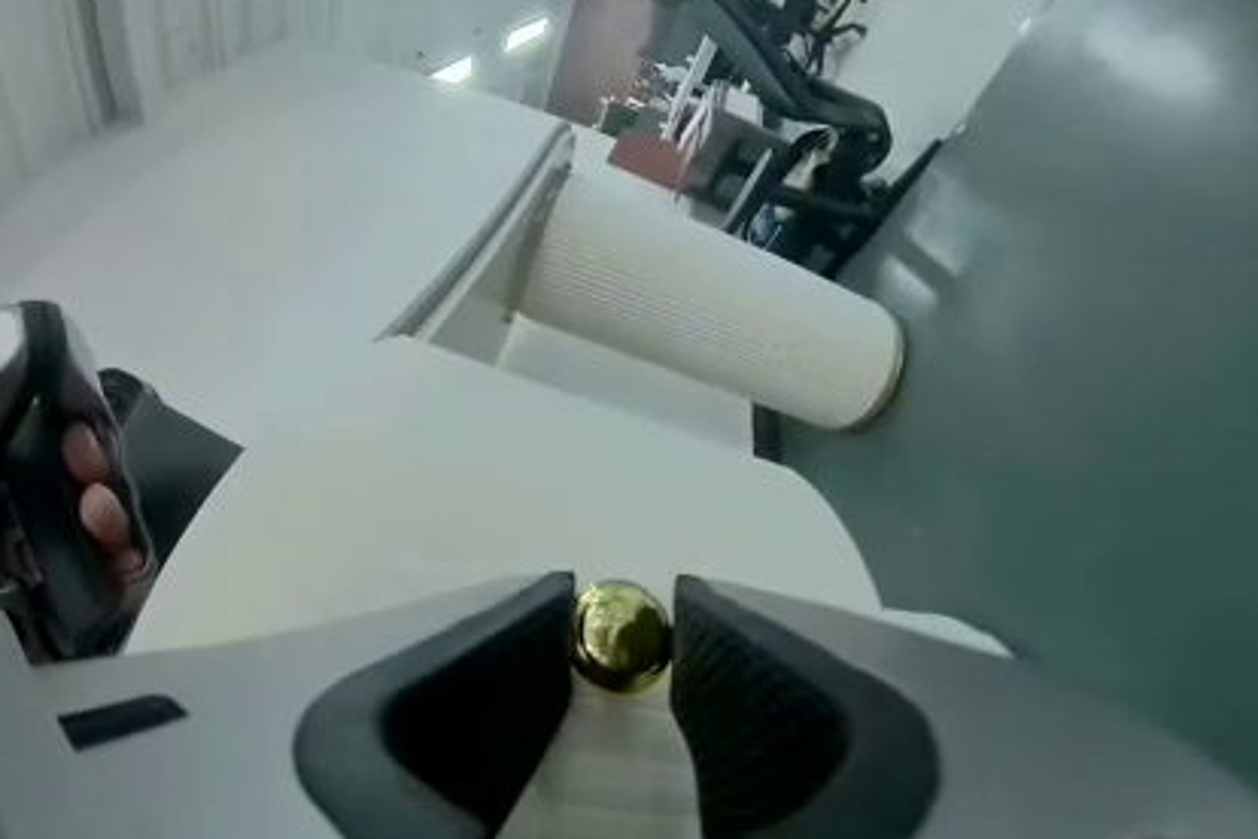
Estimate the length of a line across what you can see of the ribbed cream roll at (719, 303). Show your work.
Real size ~ 24.1 cm
Edge pixels: (692, 376), (741, 245)
Size in pixels = sqrt((741 - 692)**2 + (376 - 245)**2) = 140 px
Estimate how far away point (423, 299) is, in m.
0.38
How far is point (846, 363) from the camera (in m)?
0.77
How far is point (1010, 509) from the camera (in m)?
0.47
